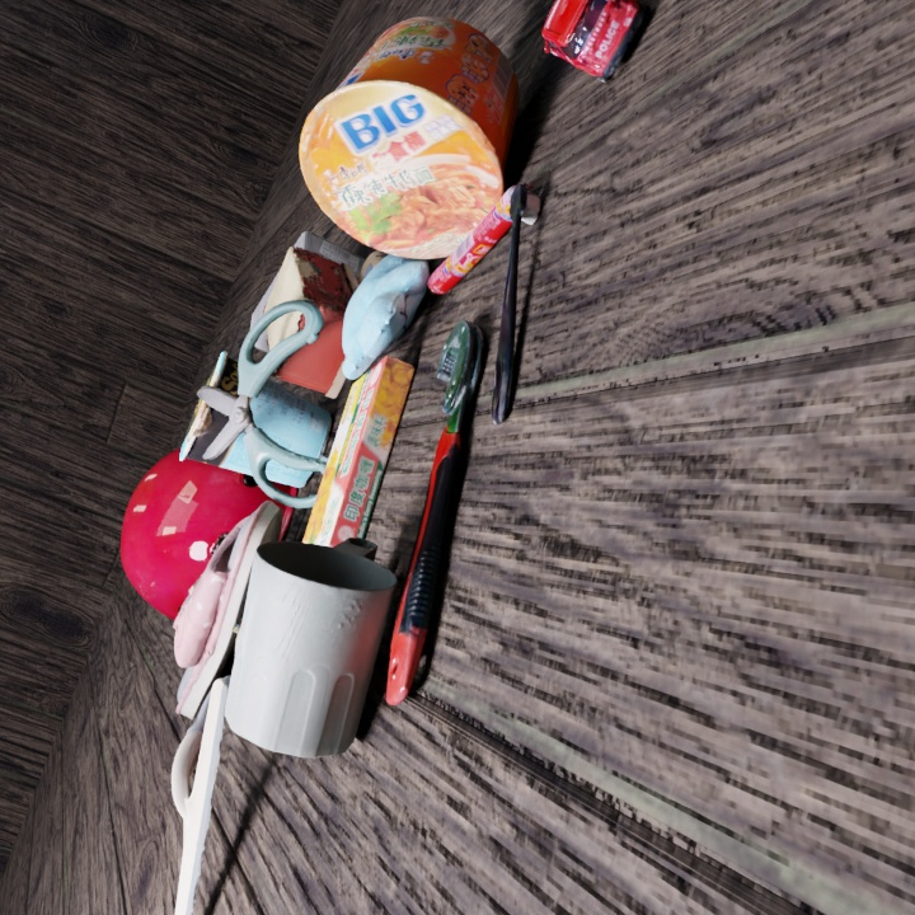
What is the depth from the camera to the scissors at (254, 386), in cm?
99.3
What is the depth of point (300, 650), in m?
0.654
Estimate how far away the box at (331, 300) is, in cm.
108.8
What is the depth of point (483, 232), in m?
0.801
